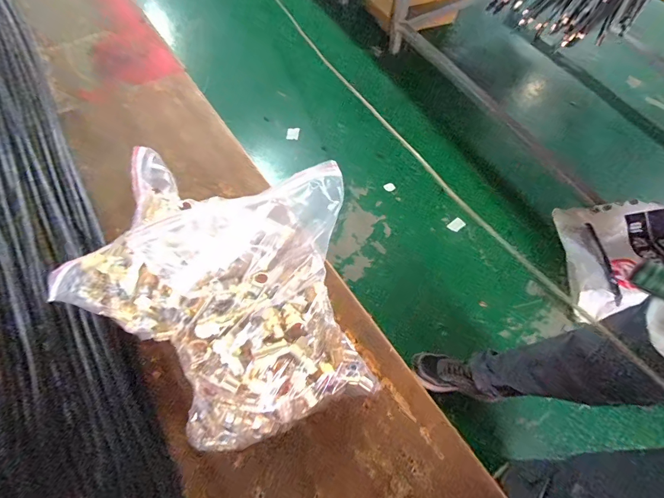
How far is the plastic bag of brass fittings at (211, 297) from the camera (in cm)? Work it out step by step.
Opposite edges: (48, 297), (329, 299)
True size: about 26.9 cm
Size in the image = sqrt((329 - 48)^2 + (299 - 297)^2) = 281 px
Focal length: about 360 px
Distance from the camera = focal length * true size / size in the image = 360 * 26.9 / 281 = 34.5 cm
